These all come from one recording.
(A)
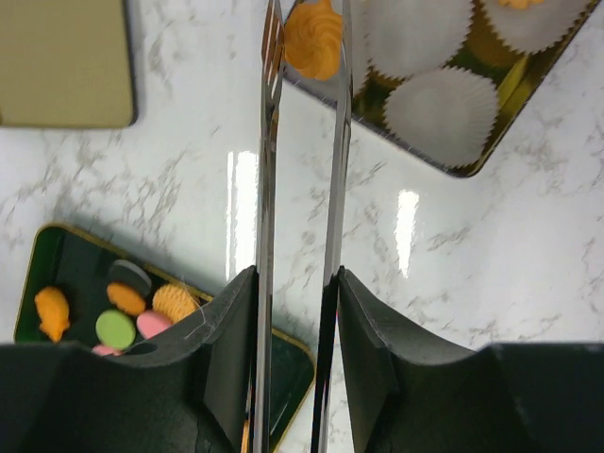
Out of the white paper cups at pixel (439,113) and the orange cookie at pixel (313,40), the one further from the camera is the white paper cups.
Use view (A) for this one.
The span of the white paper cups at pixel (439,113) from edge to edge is 7 centimetres.
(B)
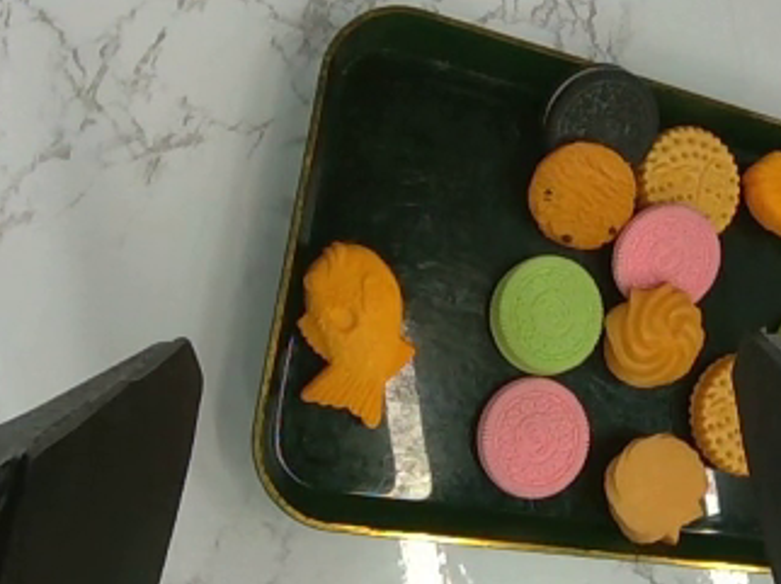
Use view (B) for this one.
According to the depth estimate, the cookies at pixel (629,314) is 36 centimetres from the camera.
